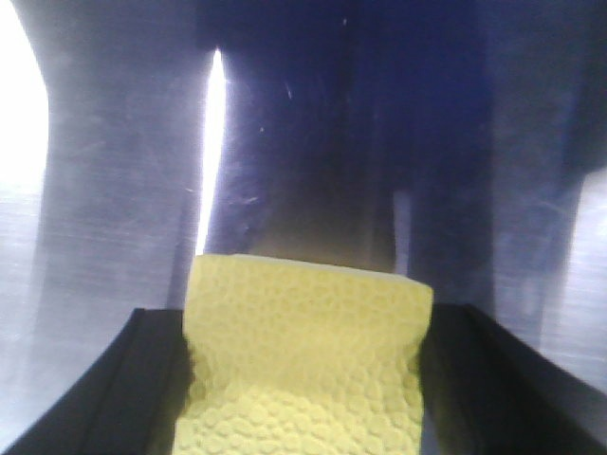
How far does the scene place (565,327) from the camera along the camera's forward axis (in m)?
0.170

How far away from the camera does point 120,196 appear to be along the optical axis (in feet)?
0.586

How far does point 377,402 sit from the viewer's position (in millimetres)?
99

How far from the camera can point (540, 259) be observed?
17.1 cm

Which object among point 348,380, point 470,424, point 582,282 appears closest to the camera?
point 470,424

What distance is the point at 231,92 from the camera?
18.5 centimetres

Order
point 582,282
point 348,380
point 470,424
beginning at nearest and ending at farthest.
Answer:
1. point 470,424
2. point 348,380
3. point 582,282

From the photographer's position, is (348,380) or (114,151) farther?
(114,151)

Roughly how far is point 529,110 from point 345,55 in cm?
7.4

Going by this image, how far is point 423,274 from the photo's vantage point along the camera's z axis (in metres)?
0.173

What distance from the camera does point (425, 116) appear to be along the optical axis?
0.585 ft

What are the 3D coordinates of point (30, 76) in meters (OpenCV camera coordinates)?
(-0.110, -0.055, 0.190)

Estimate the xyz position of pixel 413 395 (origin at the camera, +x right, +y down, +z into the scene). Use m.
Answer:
(0.024, 0.039, 0.101)

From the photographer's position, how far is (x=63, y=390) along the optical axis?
0.174 m

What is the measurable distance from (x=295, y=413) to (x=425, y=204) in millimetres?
99

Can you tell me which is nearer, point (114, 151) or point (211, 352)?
point (211, 352)

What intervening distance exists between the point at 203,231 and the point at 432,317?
100 mm

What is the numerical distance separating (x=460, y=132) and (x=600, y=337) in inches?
3.54

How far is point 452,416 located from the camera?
0.264ft

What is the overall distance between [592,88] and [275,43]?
0.125m

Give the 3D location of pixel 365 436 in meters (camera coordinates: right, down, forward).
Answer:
(0.013, 0.047, 0.098)
